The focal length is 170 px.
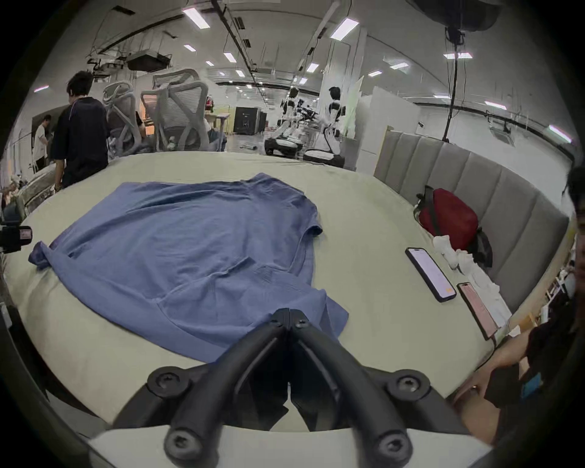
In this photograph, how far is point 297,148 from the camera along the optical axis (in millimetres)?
3446

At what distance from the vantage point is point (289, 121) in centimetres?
309.6

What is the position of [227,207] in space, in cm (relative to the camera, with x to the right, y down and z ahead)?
(-14.9, -6.2, 37.6)

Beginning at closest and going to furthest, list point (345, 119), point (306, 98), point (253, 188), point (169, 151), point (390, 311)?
point (390, 311)
point (253, 188)
point (169, 151)
point (345, 119)
point (306, 98)

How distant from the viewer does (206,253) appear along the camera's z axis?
0.813 ft

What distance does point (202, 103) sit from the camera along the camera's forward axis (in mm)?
791

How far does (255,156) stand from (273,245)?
31.18 inches

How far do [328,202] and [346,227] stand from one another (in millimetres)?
138

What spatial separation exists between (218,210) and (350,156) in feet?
10.98

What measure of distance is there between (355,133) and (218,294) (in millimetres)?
3607

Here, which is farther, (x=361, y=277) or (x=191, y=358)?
(x=361, y=277)

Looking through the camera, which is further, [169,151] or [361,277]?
[169,151]

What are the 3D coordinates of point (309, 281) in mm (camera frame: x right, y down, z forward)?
(25, 70, 248)

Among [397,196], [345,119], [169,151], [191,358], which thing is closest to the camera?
[191,358]

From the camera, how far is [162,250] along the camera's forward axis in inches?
9.02

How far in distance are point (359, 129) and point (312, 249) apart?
3.27m

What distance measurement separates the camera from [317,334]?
7.6 centimetres

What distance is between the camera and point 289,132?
3477mm

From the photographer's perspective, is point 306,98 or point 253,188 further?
point 306,98

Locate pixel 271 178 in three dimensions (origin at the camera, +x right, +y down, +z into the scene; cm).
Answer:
(-6.4, -16.3, 49.1)

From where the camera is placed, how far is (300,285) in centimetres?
23.0

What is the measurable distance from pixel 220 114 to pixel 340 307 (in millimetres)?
1533

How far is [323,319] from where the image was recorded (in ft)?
0.59
